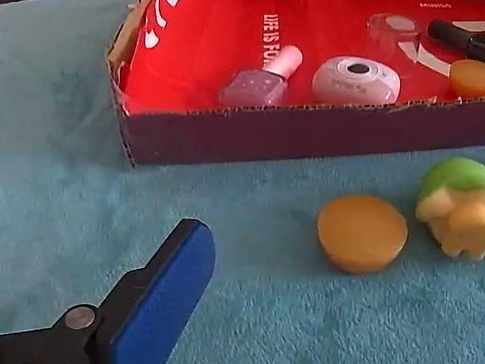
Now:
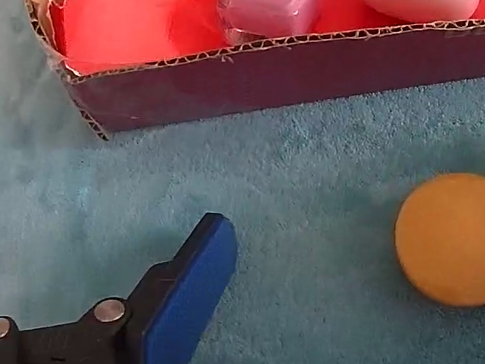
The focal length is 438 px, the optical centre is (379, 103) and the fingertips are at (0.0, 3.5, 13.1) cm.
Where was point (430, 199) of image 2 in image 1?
[339, 206]
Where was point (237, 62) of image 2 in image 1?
[233, 120]
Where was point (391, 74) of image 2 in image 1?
[327, 144]
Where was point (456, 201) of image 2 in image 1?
[356, 208]
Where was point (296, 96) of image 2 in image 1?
[266, 155]
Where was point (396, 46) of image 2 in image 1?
[328, 120]
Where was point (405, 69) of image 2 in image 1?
[336, 139]
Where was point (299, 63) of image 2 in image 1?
[269, 129]
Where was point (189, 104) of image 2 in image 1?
[196, 151]
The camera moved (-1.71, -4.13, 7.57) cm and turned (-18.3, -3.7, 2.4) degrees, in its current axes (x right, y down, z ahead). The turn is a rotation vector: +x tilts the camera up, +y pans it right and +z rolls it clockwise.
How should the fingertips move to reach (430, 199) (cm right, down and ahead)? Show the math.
Match in image 1: (339, 206)
Lens distortion: small
Corrected for the turn = (339, 206) rotated by (18.3, 3.7, -2.4) degrees = (370, 65)
Shift in y = 65 - 199 = -134 px
Pixels from centre = 65 - 103 = -38 px
Depth = (focal length · move down - pixels from centre · move ahead) / shift = (438 · (-4.13) - (-38) · 7.57) / (-134) = (-1808.94 - (-287.66)) / (-134) = -1521.28 / (-134) = 11.4 cm
Right of the camera = (x - centre x) · depth / focal length = (430 - 379) · 11.4 / 438 = 1.3 cm
Down from the camera = (y - centre y) · depth / focal length = (199 - 103) · 11.4 / 438 = 2.5 cm
Offset = (right, down, depth) - fingertips = (1.3, 2.5, 11.4) - (0.0, 3.5, 13.1) = (1.3, -1.0, -1.7) cm
Between the fingers? maybe
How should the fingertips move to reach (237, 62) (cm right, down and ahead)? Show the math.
Match in image 1: (233, 120)
Lens distortion: small
Corrected for the turn = (233, 120) rotated by (18.3, 3.7, -2.4) degrees = (257, -16)
Shift in y = -16 - 62 = -78 px
Pixels from centre = -16 - 103 = -119 px
Depth = (focal length · move down - pixels from centre · move ahead) / shift = (438 · (-4.13) - (-119) · 7.57) / (-78) = (-1808.94 - (-900.83)) / (-78) = -908.11 / (-78) = 11.6 cm
Right of the camera = (x - centre x) · depth / focal length = (237 - 379) · 11.6 / 438 = -3.8 cm
Down from the camera = (y - centre y) · depth / focal length = (62 - 103) · 11.6 / 438 = -1.1 cm
Offset = (right, down, depth) - fingertips = (-3.8, -1.1, 11.6) - (0.0, 3.5, 13.1) = (-3.8, -4.6, -1.5) cm
Between the fingers? no
